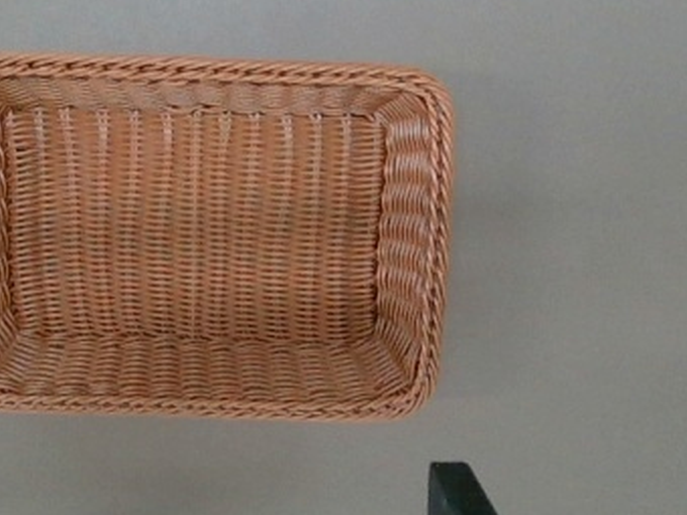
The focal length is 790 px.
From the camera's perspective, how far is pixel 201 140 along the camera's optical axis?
1.801 feet

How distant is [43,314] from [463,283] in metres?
0.313

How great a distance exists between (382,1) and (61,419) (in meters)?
0.390

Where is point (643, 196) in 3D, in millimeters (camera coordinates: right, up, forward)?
(218, 46, 600)

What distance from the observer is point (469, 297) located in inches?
23.74

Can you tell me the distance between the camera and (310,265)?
1.915 feet

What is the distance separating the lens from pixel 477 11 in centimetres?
55.0

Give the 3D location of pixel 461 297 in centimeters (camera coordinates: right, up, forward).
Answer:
(8.6, -2.9, 60.2)

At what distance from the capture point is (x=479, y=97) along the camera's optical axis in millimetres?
566

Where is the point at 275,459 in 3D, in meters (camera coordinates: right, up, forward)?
(-0.054, -0.154, 0.616)

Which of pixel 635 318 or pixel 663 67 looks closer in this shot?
pixel 663 67

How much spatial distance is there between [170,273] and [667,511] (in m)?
0.434

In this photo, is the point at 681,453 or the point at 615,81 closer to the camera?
the point at 615,81

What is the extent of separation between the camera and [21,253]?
1.817 feet

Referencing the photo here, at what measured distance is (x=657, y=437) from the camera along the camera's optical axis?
651 mm

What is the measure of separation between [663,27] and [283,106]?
0.275 metres

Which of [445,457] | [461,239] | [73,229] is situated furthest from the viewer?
[445,457]

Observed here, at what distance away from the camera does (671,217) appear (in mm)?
607

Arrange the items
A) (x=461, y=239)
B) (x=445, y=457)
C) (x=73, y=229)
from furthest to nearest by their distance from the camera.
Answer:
1. (x=445, y=457)
2. (x=461, y=239)
3. (x=73, y=229)

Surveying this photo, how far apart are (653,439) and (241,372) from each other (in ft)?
1.074

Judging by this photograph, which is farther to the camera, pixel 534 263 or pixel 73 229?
pixel 534 263

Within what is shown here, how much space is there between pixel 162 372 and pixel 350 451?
16.3 cm

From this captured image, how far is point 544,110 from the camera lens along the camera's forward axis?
0.574 m
